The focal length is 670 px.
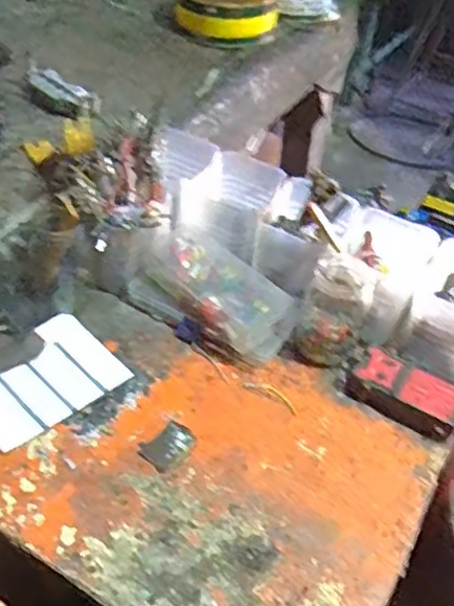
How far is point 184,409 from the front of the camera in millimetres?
621

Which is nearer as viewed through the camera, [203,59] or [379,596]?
[379,596]

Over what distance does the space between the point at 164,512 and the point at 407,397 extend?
0.249 m

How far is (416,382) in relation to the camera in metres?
0.641

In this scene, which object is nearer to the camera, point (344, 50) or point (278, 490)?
point (278, 490)

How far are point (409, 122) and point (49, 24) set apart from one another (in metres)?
1.291

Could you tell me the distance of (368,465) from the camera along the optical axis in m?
0.605

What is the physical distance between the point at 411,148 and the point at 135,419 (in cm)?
156.2

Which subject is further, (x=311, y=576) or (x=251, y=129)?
(x=251, y=129)

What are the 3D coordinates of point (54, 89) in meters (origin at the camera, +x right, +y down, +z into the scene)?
(-0.216, -0.268, 0.833)

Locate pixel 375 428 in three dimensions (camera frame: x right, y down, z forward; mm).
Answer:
(140, 119, 638)

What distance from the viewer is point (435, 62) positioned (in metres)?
2.024

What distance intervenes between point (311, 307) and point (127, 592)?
323mm

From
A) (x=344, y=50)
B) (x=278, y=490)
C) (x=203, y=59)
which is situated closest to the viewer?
(x=278, y=490)

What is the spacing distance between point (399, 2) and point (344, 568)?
1.859 meters

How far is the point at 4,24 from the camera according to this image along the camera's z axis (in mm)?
1022

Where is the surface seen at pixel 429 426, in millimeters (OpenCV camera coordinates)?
(185, 113, 618)

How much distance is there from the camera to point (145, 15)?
1.105 meters

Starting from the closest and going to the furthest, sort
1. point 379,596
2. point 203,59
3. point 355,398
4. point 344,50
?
point 379,596 < point 355,398 < point 203,59 < point 344,50

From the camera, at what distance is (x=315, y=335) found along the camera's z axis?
0.660 m

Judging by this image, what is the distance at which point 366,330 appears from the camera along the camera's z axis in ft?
2.271

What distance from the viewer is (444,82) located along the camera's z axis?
2.033 m

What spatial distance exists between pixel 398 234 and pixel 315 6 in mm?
570
